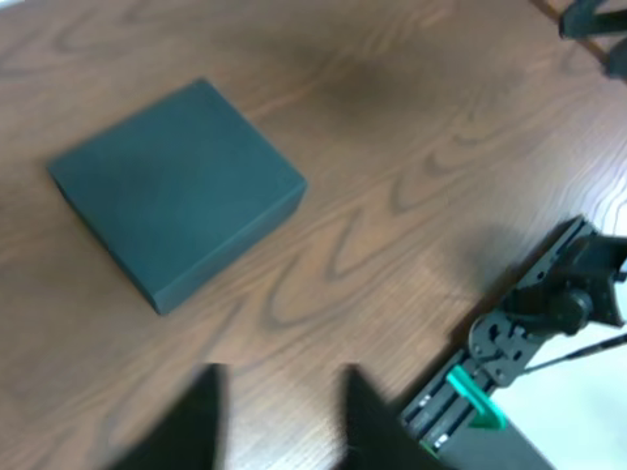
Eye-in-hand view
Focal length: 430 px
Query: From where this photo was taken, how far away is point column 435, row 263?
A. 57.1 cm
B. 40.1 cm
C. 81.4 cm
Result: A
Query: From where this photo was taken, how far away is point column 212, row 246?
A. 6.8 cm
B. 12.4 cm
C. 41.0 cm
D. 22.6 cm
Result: C
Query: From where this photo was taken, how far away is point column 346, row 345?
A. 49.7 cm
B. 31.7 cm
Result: A
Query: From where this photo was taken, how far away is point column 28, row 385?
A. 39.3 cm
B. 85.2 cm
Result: A
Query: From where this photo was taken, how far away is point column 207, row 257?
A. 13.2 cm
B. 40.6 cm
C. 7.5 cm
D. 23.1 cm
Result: B
